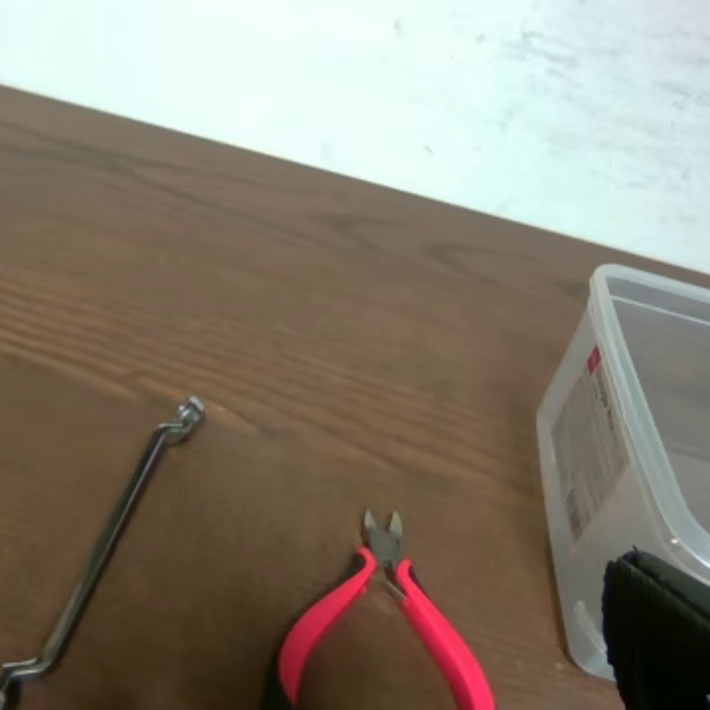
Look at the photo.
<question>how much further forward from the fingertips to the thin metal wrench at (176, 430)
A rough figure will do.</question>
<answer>20 cm</answer>
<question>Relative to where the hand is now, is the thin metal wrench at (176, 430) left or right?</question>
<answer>Left</answer>
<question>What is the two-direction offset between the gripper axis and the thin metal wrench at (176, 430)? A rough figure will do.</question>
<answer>Left by 6 cm; down by 10 cm</answer>
